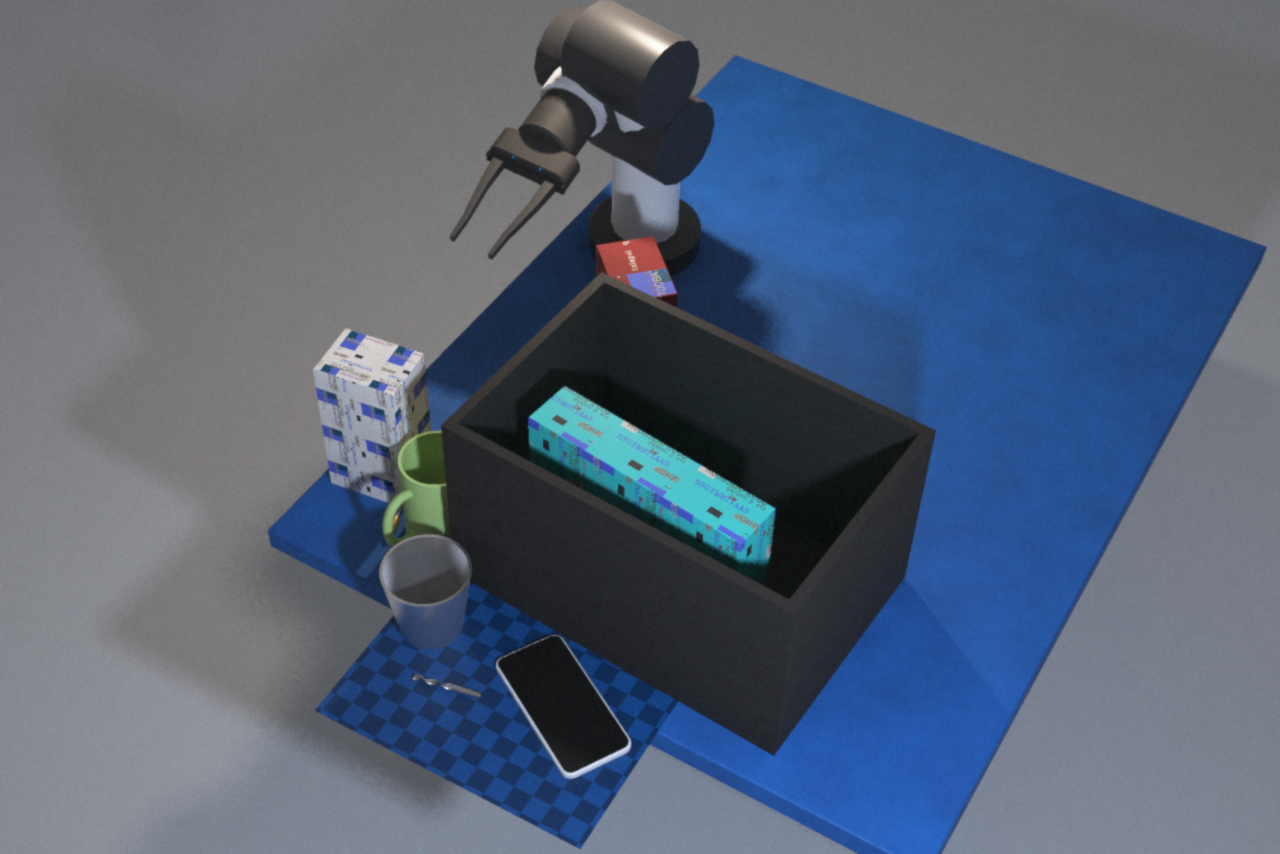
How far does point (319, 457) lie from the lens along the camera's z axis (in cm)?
274.1

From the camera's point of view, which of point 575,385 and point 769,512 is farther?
point 575,385

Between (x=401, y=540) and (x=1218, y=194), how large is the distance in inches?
80.64

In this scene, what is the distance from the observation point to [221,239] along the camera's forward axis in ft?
10.140

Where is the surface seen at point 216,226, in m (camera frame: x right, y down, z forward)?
(-0.755, -0.358, 3.114)

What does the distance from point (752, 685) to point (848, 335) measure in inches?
22.81

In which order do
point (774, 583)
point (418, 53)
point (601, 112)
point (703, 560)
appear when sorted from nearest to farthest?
point (703, 560)
point (774, 583)
point (601, 112)
point (418, 53)

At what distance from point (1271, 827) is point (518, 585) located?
1.197m

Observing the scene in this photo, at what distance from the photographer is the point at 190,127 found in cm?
330.8

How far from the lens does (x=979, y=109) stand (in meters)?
3.400

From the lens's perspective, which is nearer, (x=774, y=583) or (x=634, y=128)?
(x=774, y=583)

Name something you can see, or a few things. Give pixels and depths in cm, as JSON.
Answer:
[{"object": "cup", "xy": [427, 582], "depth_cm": 173.5}, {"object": "box", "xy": [370, 410], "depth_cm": 174.1}]

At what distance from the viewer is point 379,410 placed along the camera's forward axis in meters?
1.735

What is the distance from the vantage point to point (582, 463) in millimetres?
1639

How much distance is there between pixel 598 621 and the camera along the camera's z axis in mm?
1671

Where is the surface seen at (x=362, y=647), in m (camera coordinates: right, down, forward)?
(-0.396, 0.315, 2.494)

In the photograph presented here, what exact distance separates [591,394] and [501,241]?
188 millimetres

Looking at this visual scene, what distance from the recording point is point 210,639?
2.498 m
